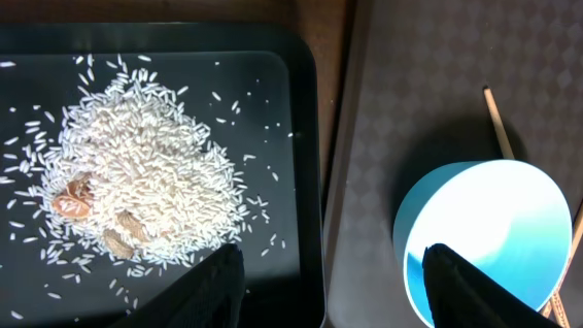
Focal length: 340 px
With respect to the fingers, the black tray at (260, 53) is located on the left.
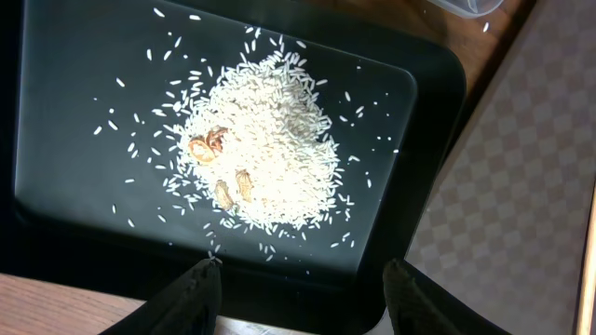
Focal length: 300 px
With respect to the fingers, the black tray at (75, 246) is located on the left.
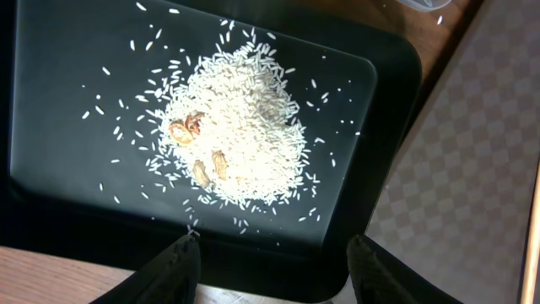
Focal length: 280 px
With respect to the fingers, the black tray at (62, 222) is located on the left.
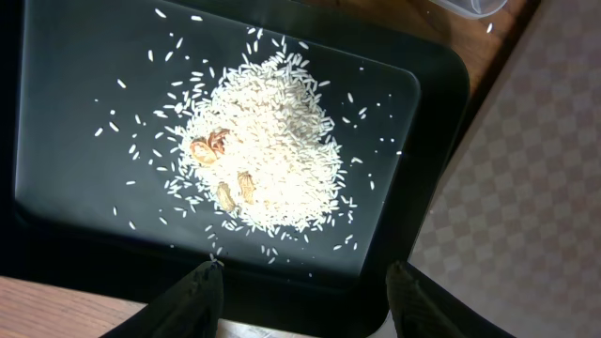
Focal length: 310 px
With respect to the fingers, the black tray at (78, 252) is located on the left.
